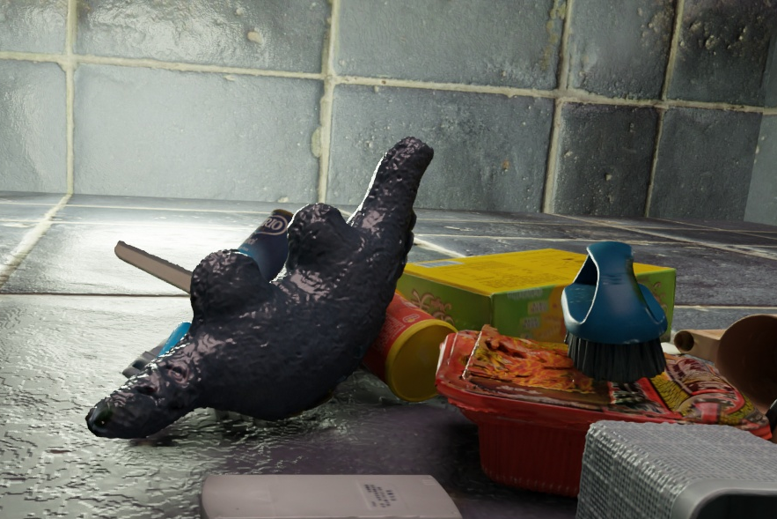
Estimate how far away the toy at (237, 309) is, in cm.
59.4
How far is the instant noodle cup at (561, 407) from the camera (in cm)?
52.6
